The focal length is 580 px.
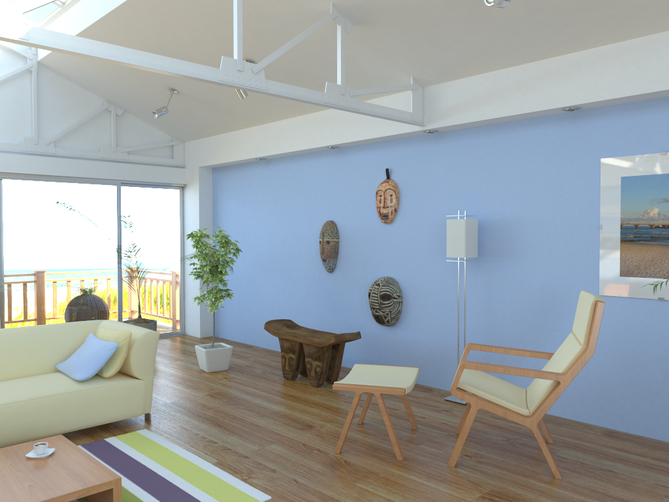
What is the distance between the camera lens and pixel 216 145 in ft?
23.3

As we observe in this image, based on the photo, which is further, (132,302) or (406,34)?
(132,302)

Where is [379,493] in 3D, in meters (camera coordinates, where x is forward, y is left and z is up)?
(2.98, -0.23, -1.25)

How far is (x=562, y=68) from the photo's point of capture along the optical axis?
395 cm

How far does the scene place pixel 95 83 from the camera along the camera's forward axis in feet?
21.5

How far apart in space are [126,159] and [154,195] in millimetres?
580

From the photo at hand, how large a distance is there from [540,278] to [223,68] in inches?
106

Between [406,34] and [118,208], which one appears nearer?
[406,34]

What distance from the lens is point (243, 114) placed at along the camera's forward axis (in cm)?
629

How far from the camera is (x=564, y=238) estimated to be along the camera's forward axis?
13.7ft

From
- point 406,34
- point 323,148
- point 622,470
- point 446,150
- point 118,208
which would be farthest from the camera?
point 118,208

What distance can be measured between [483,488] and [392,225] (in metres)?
2.75

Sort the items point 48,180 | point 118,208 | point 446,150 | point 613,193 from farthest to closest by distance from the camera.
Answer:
1. point 118,208
2. point 48,180
3. point 446,150
4. point 613,193

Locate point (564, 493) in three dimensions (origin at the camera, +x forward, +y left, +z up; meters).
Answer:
(2.98, -1.18, -1.25)

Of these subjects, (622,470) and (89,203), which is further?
(89,203)

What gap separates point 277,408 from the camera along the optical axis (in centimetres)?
445

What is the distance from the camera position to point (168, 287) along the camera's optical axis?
763 centimetres

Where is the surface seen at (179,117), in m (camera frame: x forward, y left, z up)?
(6.86, 1.83, 1.58)

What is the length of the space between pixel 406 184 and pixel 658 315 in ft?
7.56

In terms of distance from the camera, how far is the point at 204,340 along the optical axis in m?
7.33

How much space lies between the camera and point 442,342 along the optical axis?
16.3ft

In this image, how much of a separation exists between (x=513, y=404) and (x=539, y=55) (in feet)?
7.81

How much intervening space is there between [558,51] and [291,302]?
3.75 m
